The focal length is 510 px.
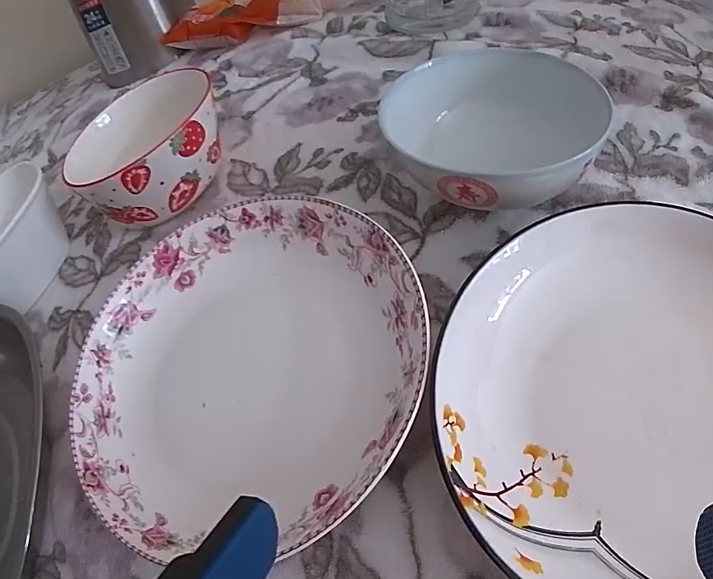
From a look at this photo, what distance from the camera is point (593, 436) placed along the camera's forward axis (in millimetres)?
175

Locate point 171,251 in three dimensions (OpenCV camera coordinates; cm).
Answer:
(-10.3, -2.2, 26.5)

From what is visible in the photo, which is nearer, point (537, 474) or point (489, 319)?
point (537, 474)

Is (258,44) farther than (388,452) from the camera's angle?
Yes

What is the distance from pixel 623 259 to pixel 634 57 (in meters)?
0.221

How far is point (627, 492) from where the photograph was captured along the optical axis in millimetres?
158

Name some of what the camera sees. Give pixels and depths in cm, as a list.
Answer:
- rose-rimmed plate (252,367): 23.2 cm
- black-rimmed plate (651,416): 17.3 cm
- pale blue bowl (494,136): 25.7 cm

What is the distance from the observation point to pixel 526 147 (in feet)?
0.811

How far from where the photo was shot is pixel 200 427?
221 mm

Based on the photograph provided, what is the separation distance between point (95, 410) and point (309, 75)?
0.288 metres

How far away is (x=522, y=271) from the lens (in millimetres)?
206

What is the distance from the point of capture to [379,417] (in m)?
0.196

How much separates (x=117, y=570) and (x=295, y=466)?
4.24 inches

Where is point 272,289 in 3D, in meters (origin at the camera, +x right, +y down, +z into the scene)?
(-0.043, -0.001, 0.256)

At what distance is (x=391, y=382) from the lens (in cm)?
20.3

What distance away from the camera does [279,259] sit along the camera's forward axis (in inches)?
10.36

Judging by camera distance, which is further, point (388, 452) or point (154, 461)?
point (154, 461)

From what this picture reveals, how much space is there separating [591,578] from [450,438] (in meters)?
0.070
